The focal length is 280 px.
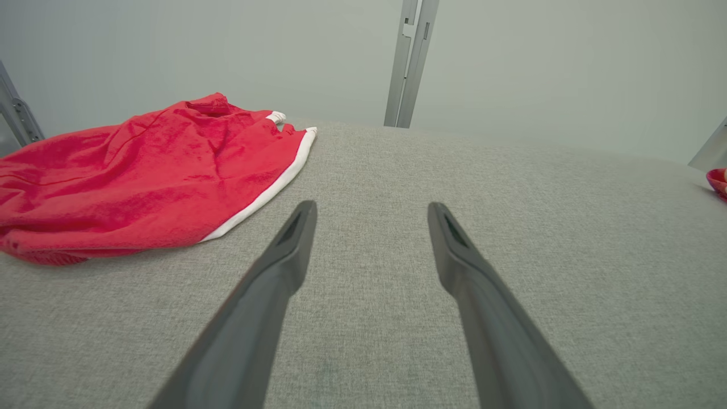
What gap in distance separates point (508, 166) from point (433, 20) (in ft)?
1.433

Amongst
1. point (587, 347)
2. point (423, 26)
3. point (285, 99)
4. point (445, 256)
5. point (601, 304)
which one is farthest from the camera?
point (285, 99)

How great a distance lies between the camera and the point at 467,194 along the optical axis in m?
0.295

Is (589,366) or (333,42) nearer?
(589,366)

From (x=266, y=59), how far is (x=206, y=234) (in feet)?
1.939

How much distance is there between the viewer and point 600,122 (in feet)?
2.491

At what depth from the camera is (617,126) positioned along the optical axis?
769 mm

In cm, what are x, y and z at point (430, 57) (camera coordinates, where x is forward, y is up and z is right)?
(66.0, 32.9, 16.0)

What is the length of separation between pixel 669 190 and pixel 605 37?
1.534 feet

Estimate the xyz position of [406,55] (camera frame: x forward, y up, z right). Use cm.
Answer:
(65.9, 33.3, 10.2)

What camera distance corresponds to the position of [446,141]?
0.419 metres

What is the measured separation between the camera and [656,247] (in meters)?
0.263

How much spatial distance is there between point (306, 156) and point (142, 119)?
0.173m

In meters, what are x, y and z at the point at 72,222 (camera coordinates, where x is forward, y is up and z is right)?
(0.176, -0.020, -0.197)

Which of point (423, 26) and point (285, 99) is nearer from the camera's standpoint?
point (423, 26)

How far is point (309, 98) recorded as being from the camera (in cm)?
71.9

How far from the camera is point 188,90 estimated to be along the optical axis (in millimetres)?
703

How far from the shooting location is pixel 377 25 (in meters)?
0.622

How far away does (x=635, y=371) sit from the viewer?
0.171m

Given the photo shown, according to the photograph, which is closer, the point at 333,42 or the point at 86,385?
the point at 86,385

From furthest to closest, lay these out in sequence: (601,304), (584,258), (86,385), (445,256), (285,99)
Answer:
1. (285,99)
2. (584,258)
3. (601,304)
4. (86,385)
5. (445,256)

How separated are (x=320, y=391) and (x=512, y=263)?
173mm

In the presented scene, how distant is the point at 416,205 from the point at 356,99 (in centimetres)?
52.3
